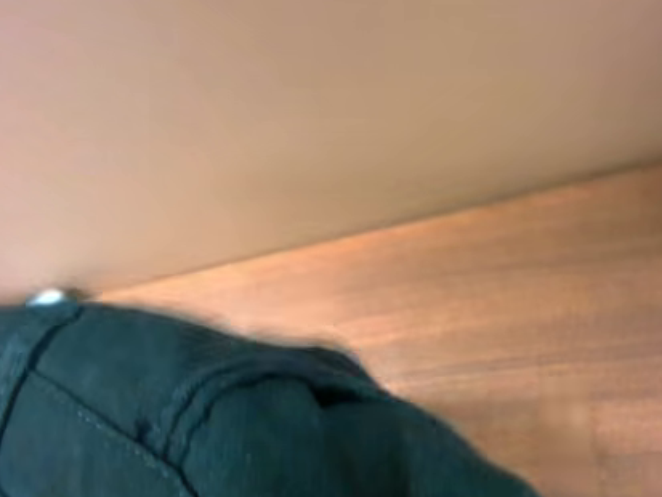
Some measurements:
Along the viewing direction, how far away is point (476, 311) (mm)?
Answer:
Approximately 595 mm.
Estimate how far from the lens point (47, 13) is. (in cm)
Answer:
Estimated at 47.8 cm.
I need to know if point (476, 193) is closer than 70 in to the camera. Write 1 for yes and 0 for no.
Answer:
1
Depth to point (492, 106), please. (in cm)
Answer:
The depth is 55.2 cm.
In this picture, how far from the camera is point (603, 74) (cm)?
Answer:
I'd say 51.1 cm.
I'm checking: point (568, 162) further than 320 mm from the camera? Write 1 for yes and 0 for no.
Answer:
1
